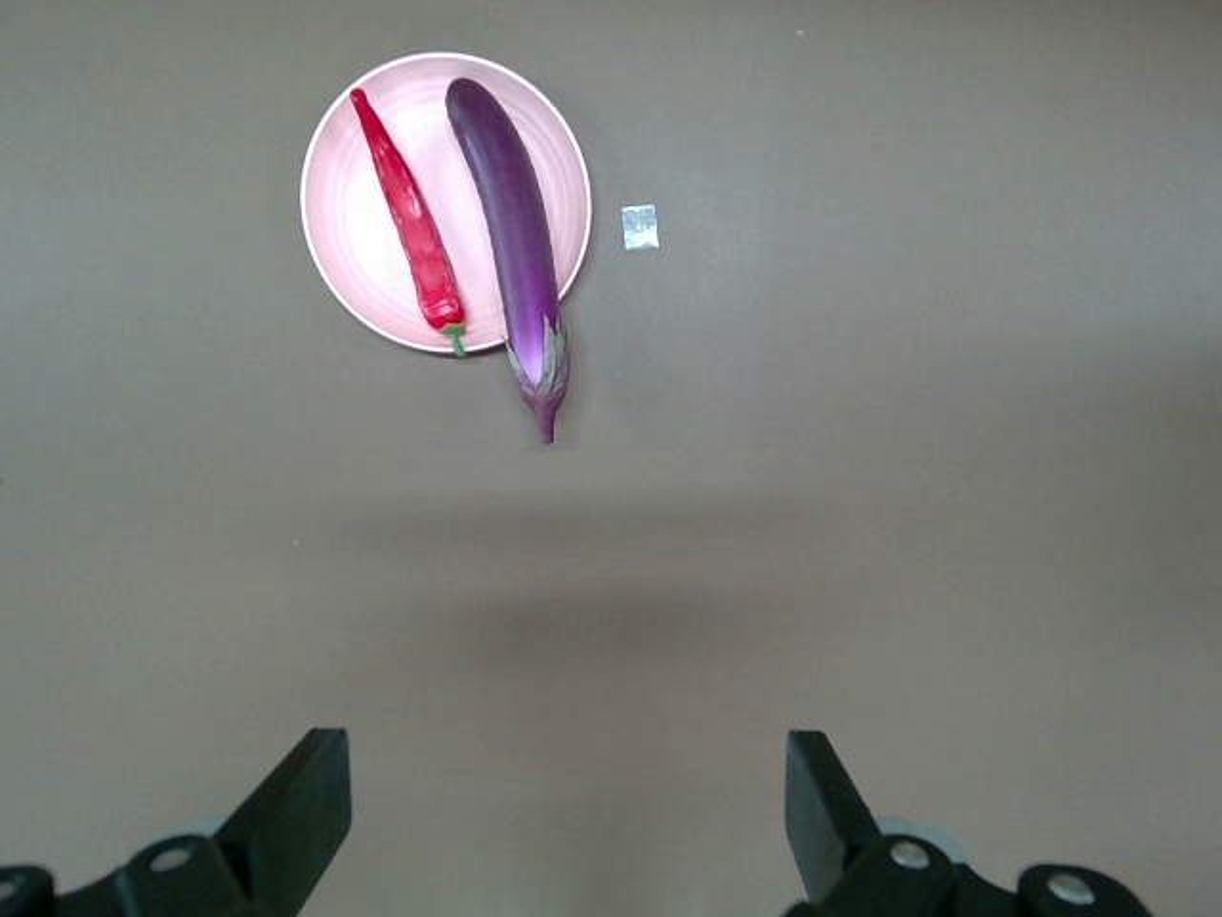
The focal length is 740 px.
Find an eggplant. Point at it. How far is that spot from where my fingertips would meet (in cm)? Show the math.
Where the fingertips would meet: at (570, 746), depth ≈ 16.4 cm
Eggplant: at (506, 201), depth ≈ 46.6 cm
Forward = object depth − fingertip depth = 46.6 − 16.4 = 30.2 cm
Right of the fingertips ≈ -5.9 cm
Down from the fingertips ≈ -23.0 cm
Distance = √(forward² + right² + down²) = √(30.2² + (-5.9)² + (-23.0)²) = 38.4 cm
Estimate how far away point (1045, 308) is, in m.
0.54
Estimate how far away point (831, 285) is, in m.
0.54
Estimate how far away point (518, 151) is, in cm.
47.4
